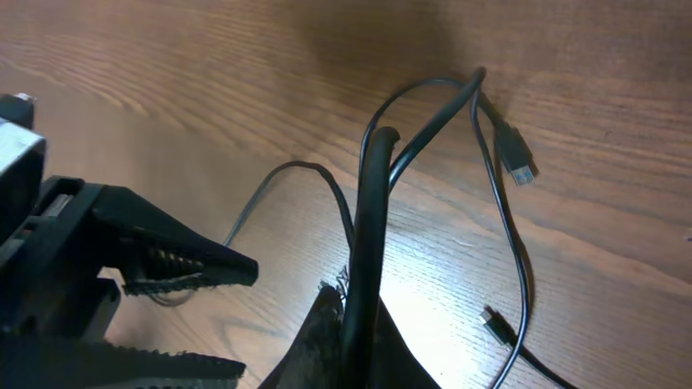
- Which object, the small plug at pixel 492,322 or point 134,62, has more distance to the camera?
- Point 134,62.
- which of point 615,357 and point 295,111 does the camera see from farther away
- Point 295,111.
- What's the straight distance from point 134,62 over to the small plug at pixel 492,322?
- 52.7 cm.
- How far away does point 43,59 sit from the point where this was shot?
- 58.8 cm.
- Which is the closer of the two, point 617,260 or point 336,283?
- Point 617,260.
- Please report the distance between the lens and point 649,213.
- 22.8 cm.
